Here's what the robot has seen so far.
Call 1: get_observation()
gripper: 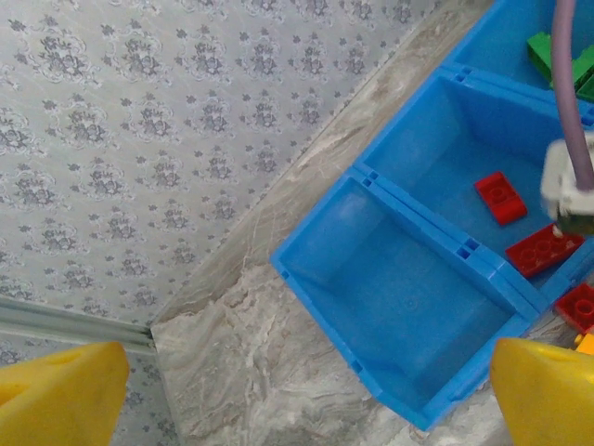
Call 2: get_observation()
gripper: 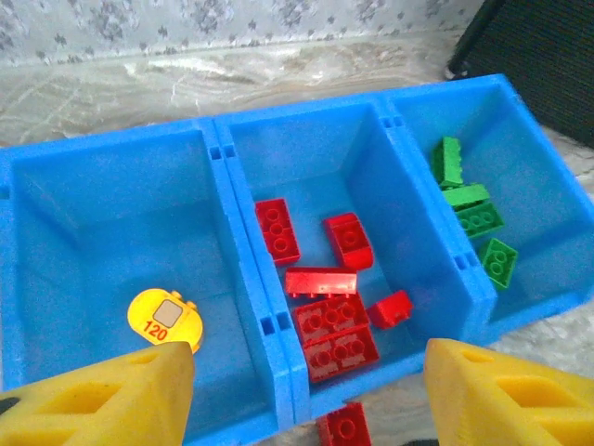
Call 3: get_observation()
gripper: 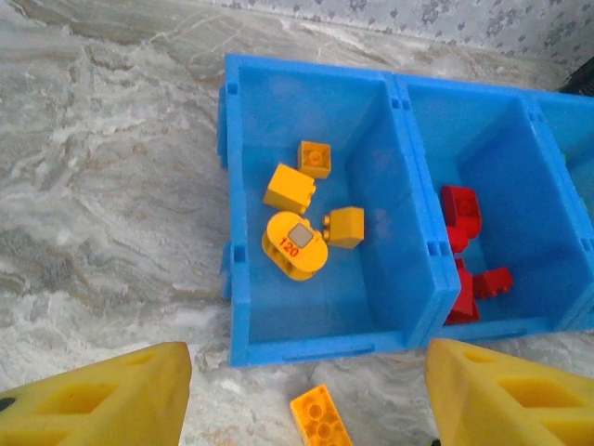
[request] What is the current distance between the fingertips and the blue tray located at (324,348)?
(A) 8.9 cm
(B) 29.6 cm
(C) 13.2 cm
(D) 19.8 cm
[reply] (D)
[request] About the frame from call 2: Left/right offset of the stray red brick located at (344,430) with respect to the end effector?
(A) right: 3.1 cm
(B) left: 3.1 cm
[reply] (A)
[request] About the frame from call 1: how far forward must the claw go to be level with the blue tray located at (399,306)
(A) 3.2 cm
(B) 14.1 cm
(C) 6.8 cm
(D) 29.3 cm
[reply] (D)
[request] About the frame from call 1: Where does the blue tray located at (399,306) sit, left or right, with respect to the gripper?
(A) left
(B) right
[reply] (B)
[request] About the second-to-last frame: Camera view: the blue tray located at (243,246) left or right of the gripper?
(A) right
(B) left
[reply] (B)
